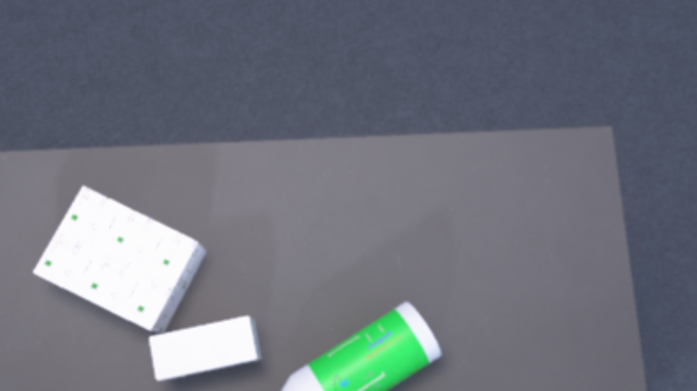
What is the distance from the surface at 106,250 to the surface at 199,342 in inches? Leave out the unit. 5
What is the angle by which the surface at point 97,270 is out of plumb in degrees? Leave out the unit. 90
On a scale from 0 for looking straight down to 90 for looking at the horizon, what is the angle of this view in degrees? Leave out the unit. 14
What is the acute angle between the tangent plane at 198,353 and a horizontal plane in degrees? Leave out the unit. 0
